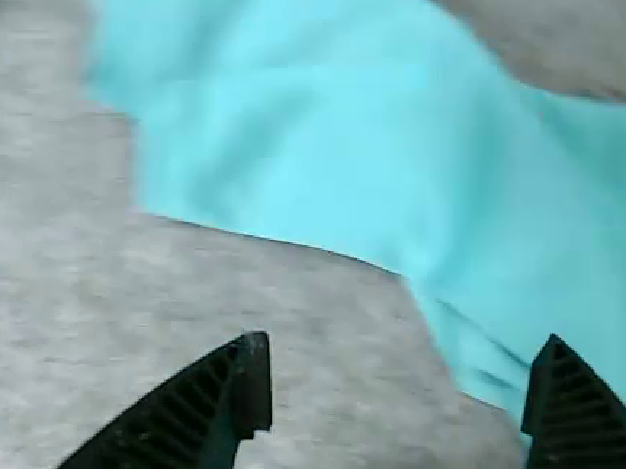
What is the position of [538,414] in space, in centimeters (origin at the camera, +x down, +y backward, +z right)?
(2.8, -10.5, 3.5)

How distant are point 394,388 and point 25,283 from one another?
150 millimetres

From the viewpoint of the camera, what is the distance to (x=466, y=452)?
0.269 meters

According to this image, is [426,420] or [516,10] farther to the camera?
[426,420]

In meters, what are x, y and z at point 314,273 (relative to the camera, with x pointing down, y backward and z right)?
(0.015, -0.250, 0.001)

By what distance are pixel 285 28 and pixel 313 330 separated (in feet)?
0.368

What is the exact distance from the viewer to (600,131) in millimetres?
235

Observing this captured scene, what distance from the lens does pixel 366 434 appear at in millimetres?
267

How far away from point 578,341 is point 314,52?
0.144 metres

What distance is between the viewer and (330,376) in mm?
261

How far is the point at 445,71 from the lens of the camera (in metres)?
0.230

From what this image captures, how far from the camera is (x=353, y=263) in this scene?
24.9 cm

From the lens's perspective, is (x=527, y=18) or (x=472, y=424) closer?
(x=527, y=18)

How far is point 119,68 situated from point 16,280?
3.60 inches

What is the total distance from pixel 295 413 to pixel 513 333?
0.091m

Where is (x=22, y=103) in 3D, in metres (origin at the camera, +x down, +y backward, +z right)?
(-0.046, -0.233, -0.103)

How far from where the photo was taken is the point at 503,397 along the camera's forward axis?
0.258m

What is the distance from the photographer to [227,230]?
0.800 feet

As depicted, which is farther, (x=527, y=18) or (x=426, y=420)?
(x=426, y=420)

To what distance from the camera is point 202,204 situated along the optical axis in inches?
9.51

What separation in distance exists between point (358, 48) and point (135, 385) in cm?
15.5
